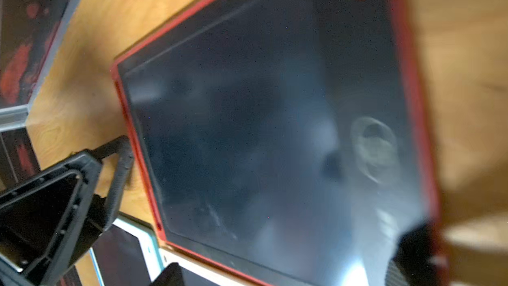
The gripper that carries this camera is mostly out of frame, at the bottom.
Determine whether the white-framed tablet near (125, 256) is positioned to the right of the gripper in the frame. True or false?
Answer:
false
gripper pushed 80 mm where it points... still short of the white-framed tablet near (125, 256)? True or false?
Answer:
true
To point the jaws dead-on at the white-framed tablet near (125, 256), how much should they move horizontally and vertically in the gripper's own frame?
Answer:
left: 172 mm, down: 182 mm
